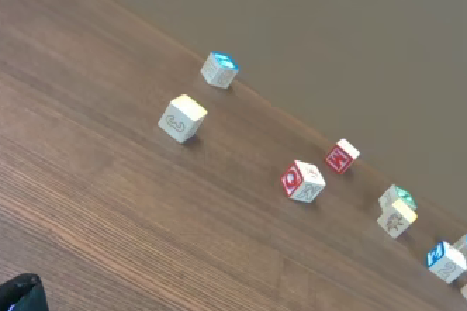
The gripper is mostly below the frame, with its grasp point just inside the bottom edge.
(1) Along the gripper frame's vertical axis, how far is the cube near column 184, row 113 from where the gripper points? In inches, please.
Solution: down: 4 inches
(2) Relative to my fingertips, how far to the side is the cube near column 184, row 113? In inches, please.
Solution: left: 3 inches
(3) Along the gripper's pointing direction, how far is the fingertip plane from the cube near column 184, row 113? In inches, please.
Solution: roughly 13 inches
